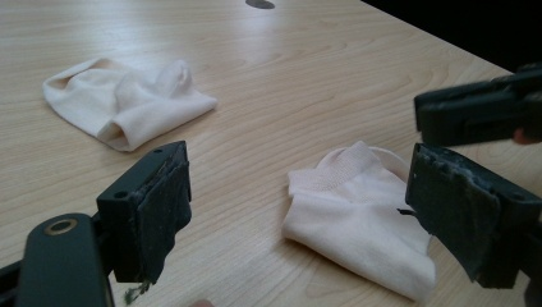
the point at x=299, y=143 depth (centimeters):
21.9
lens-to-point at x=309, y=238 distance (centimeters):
14.9
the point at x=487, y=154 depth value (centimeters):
25.2
